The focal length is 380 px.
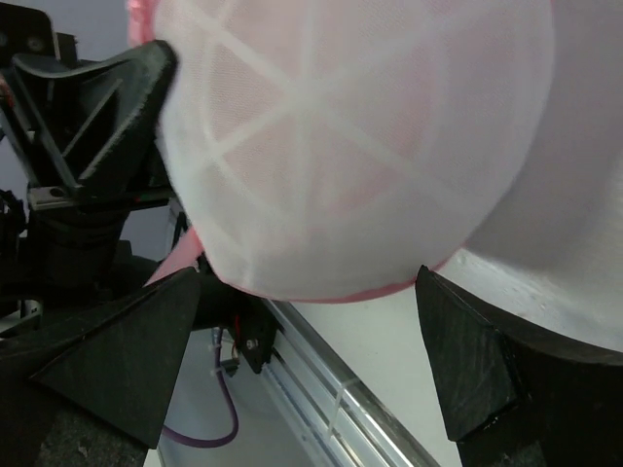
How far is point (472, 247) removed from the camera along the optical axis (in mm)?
204

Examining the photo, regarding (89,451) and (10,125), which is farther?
(10,125)

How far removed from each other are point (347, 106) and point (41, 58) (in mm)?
202

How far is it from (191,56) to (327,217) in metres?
0.074

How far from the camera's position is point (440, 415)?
22.4cm

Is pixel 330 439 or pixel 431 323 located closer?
pixel 431 323

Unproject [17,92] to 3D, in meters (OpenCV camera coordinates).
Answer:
(-0.160, -0.073, 0.200)

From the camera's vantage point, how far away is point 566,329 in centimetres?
16.7

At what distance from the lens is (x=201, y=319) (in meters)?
0.411

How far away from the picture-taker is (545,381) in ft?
0.211

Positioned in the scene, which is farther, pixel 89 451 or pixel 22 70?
pixel 22 70

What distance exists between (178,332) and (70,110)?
147 mm

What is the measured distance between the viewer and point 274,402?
0.389 meters

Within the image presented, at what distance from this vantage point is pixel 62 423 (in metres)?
0.073

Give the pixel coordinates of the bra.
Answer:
[267,102]

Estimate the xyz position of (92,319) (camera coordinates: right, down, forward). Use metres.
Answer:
(-0.055, 0.021, 0.092)

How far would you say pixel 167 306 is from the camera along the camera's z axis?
0.398ft

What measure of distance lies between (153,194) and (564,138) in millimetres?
206
